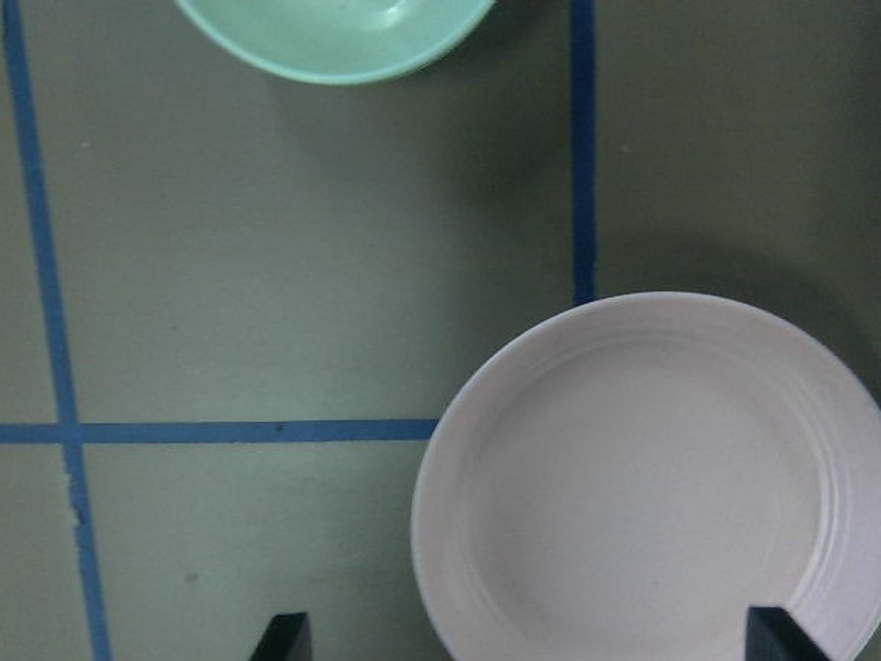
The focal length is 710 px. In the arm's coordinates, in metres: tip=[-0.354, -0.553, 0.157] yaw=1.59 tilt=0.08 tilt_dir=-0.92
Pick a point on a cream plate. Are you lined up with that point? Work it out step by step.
Cream plate: at (664, 463)
Where the gripper would land: (520, 444)
Offset right in the picture: about 0.064 m
Offset up in the picture: about -0.009 m
Picture right, in the arm's axes = (cos(yaw), sin(yaw)) = (cos(1.59), sin(1.59)) = (-0.019, 1.000)
Picture up, in the arm's axes = (-sin(yaw), cos(yaw)) = (-1.000, -0.019)
Move = offset right * picture right + offset up * picture up = 0.064 * (-0.019, 1.000) + (-0.009) * (-1.000, -0.019) = (0.008, 0.064) m
Target = tip + move = (-0.354, -0.553) + (0.008, 0.064) = (-0.346, -0.489) m
Distance to move = sqrt(0.008^2 + 0.064^2) = 0.064 m
Lined up (within 0.02 m)? 0.064 >= 0.02, so no
